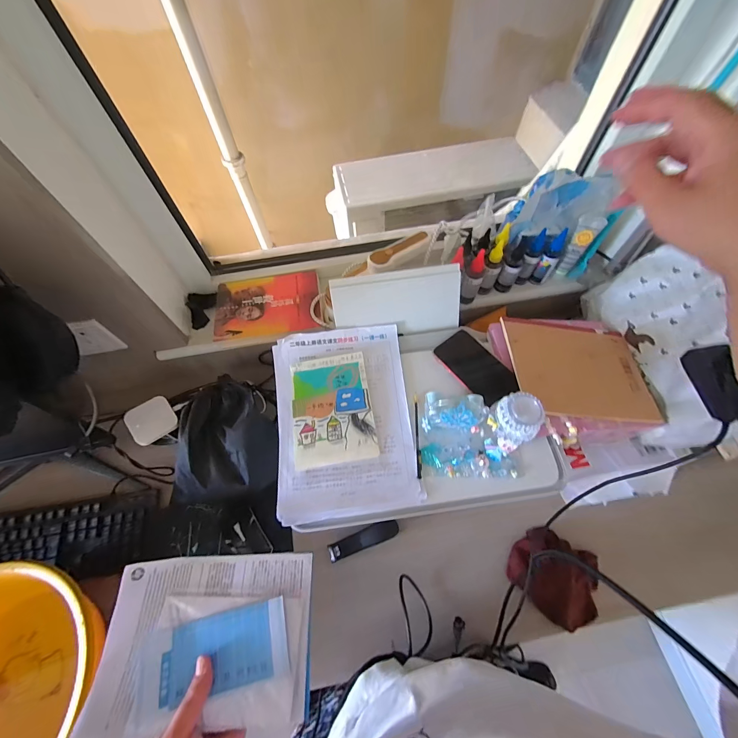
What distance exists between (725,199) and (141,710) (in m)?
0.64

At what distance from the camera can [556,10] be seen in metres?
0.97

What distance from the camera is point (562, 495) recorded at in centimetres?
59.6

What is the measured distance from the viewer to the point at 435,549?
0.58 meters

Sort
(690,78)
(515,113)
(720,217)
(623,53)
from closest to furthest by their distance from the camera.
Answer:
(720,217) < (690,78) < (623,53) < (515,113)

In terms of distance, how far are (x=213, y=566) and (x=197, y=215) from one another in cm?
149.2

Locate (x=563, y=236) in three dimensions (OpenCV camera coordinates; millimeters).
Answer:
(363, -248, 596)

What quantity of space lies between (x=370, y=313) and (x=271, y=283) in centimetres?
24.7

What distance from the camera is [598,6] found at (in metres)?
0.99

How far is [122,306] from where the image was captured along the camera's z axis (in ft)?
1.77

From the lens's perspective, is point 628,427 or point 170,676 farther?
point 628,427

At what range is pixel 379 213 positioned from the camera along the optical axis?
36.71 inches

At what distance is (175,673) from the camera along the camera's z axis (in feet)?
1.07

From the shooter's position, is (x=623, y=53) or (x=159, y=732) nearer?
(x=159, y=732)

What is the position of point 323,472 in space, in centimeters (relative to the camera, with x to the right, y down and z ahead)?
(-7.0, 15.9, 48.9)

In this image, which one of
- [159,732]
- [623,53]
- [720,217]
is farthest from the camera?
[623,53]

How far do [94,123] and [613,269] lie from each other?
3.037 ft

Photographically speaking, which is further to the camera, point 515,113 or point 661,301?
point 515,113

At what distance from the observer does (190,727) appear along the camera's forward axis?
0.29 meters

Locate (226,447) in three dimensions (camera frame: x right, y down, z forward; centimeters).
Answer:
(-26.0, 14.3, 58.3)

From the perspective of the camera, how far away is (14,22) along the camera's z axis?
33.5 centimetres

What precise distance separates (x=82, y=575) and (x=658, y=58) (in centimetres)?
122.4

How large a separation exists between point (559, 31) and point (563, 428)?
1339 millimetres
